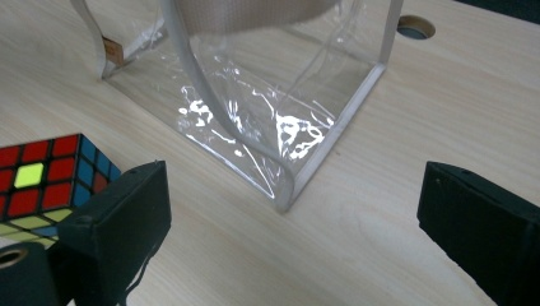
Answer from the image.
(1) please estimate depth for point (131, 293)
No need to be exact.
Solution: Around 190 millimeters.
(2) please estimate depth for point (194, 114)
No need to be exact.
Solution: Around 271 millimeters.
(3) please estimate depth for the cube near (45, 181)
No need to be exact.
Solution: Around 172 millimeters.
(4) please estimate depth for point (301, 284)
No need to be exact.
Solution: Around 192 millimeters.
